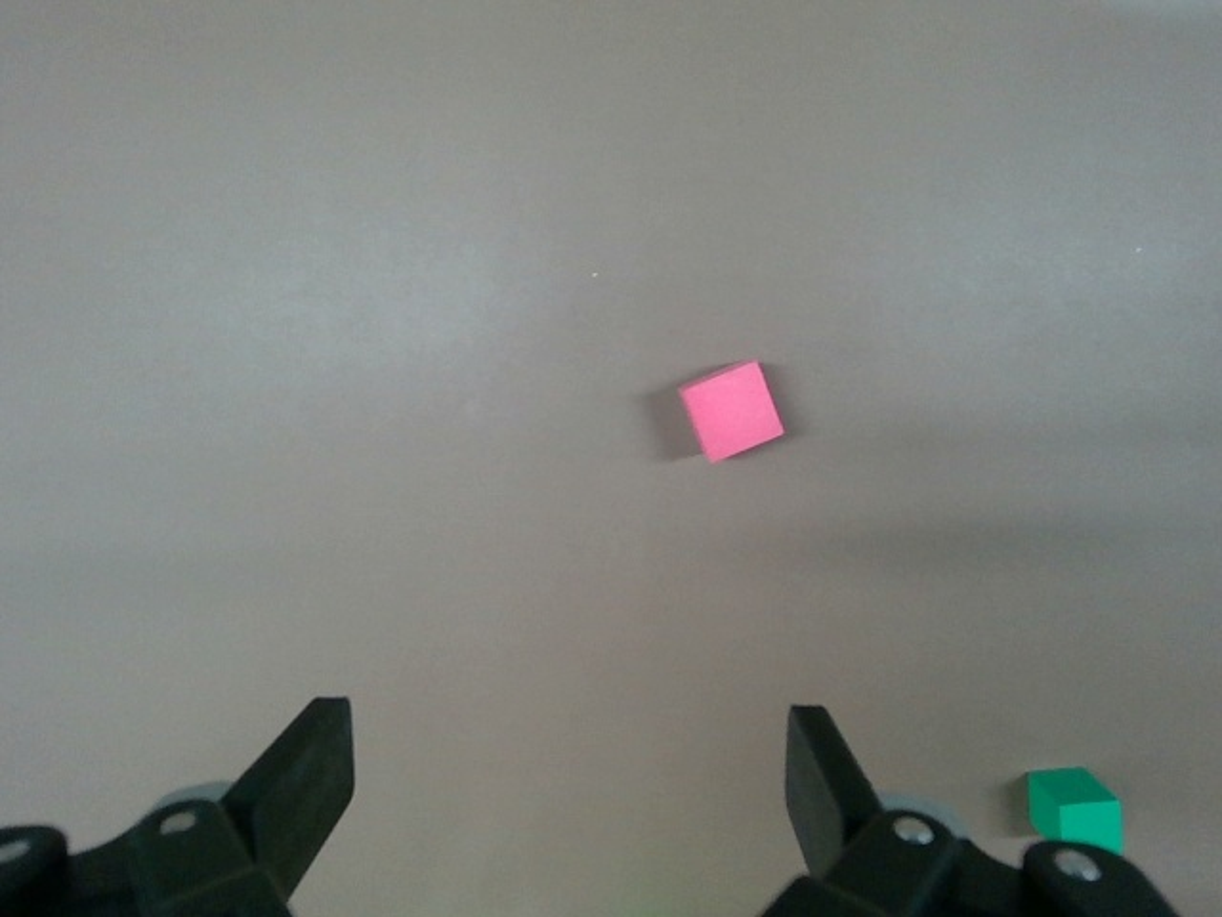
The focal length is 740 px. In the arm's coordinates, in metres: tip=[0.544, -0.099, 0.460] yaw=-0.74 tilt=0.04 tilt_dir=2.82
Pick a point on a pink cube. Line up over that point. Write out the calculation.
Pink cube: pixel (732, 409)
Spot straight below the gripper: (625, 483)
Offset right in the picture ≈ 0.081 m
Offset up in the picture ≈ 0.062 m
Picture right, in the arm's axes = (cos(yaw), sin(yaw)) = (cos(-0.74), sin(-0.74)) = (0.738, -0.674)
Picture up, in the arm's axes = (-sin(yaw), cos(yaw)) = (0.674, 0.738)
Move = offset right × picture right + offset up × picture up = 0.081 × (0.738, -0.674) + 0.062 × (0.674, 0.738) = (0.102, -0.009) m
New position = tip + move = (0.544, -0.099) + (0.102, -0.009) = (0.646, -0.108) m
Length of the move = √(0.102² + (-0.009)²) = 0.102 m
Lined up before the move (within 0.02 m)? 0.102 ≥ 0.02, so no
